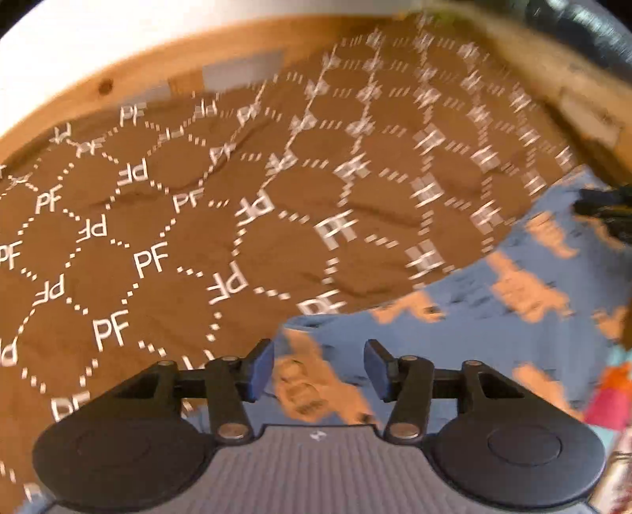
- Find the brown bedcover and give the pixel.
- x=158, y=237
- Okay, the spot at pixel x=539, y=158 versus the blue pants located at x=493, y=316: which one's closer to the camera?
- the blue pants located at x=493, y=316
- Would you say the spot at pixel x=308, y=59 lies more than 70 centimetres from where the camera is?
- no
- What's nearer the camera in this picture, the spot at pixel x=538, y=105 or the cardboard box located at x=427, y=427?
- I can't tell, because I don't see any cardboard box.
